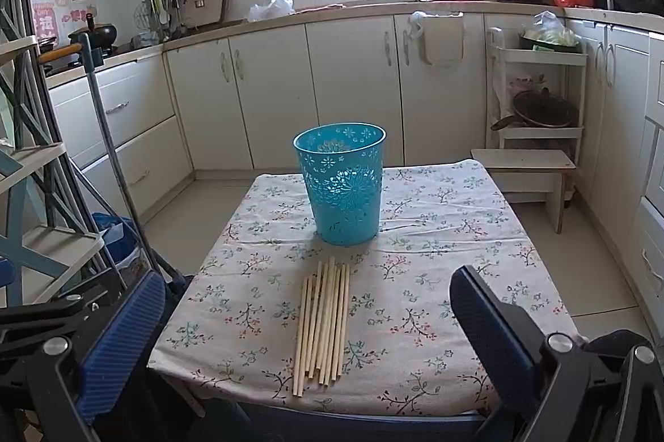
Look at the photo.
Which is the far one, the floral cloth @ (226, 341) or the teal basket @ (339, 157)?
It would be the teal basket.
